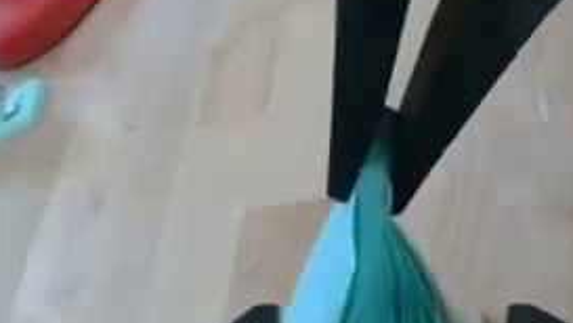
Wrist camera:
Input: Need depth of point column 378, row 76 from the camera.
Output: 4.3 inches
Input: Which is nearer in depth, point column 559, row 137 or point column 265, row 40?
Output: Point column 559, row 137
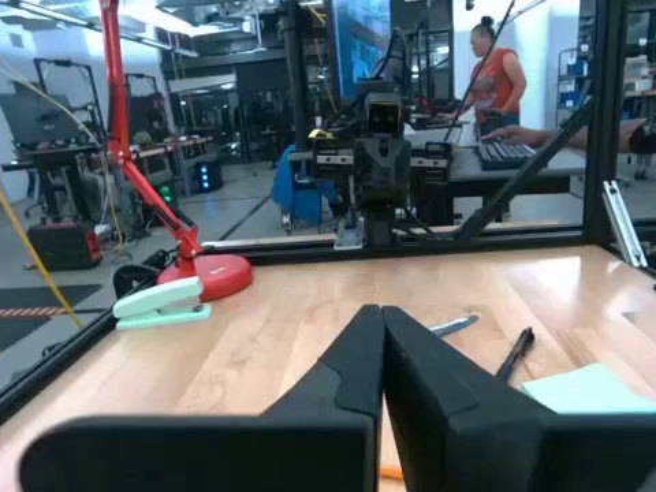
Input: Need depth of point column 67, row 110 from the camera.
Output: 157.1 inches
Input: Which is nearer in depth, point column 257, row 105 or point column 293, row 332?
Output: Point column 293, row 332
